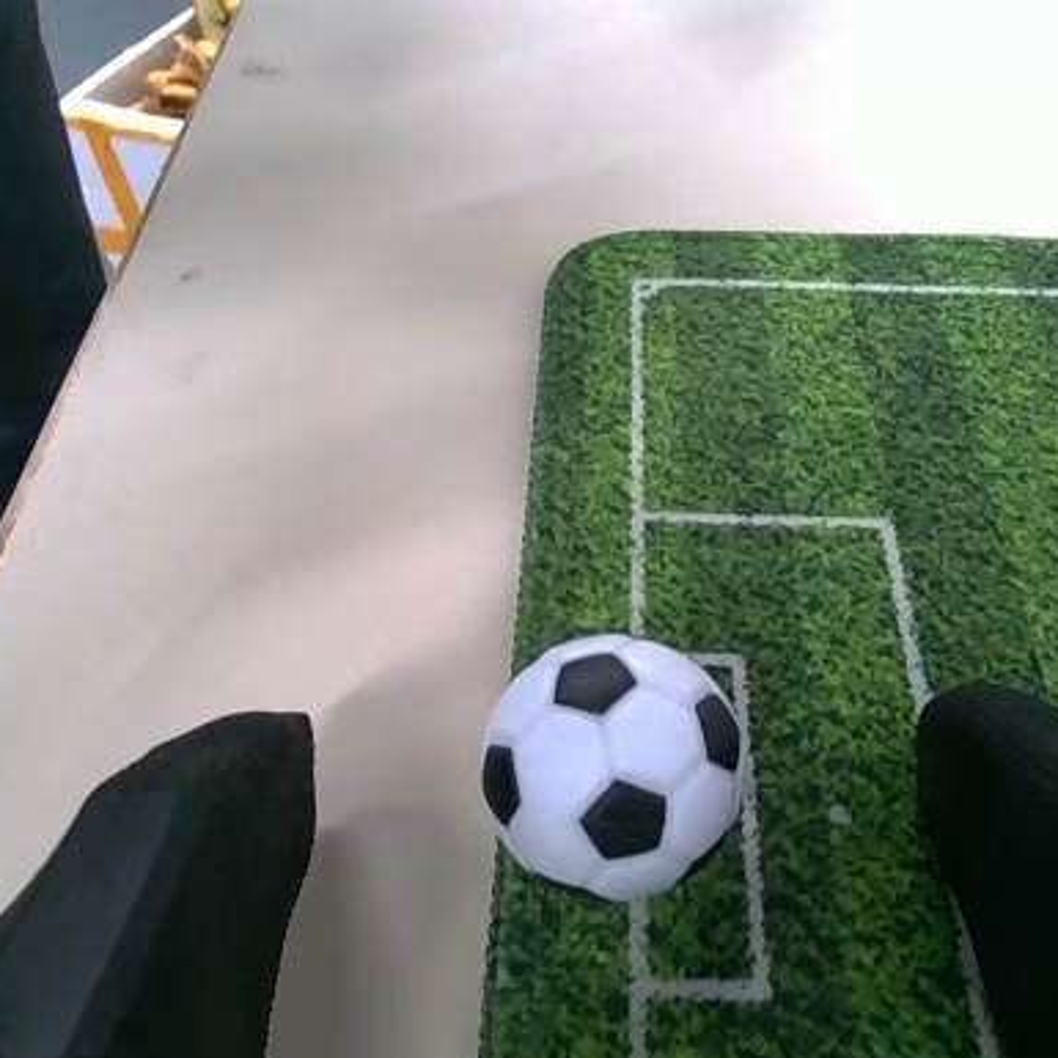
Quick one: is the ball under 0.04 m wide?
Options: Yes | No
Yes
